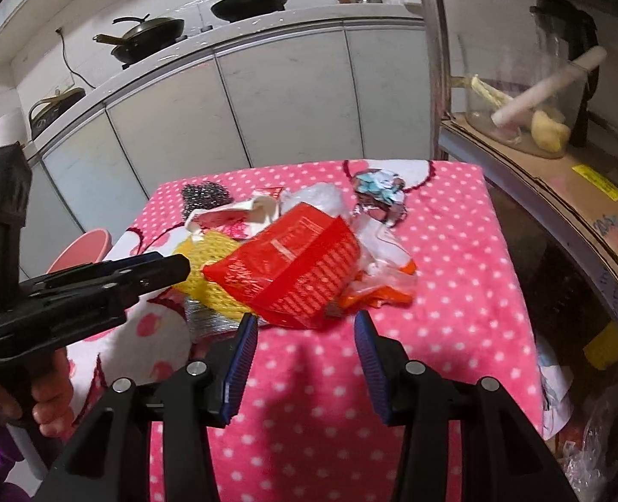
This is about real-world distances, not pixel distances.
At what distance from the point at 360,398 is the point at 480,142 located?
357 millimetres

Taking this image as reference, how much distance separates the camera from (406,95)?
75.7 cm

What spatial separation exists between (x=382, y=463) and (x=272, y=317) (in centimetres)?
11.8

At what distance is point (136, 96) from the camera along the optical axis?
0.573 meters

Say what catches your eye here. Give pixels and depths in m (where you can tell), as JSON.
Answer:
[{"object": "crumpled foil wrapper", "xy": [380, 190], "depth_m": 0.225}, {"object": "yellow-and-silver knitted scrubber", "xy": [212, 290]}, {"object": "pink bin", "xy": [82, 250], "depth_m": 0.396}, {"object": "red plastic bag", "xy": [295, 272], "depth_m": 0.145}, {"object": "metal shelf", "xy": [560, 190]}]

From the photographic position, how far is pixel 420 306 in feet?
0.608

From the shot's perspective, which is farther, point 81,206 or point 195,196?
point 81,206

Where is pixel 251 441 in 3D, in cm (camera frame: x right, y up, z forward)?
(-3.7, -12.3, 13.5)

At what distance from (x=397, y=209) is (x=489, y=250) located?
0.096 m

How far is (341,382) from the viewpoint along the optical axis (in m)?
0.158

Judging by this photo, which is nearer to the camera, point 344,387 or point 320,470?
point 320,470

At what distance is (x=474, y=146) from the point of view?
11.94 inches

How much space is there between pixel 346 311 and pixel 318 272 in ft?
0.214

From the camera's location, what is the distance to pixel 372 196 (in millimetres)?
235

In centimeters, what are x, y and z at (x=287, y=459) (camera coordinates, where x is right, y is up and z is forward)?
(-1.3, -12.8, 12.3)

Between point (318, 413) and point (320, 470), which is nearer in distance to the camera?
point (320, 470)

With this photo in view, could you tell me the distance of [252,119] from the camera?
731 mm

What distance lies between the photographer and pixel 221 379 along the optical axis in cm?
7.3
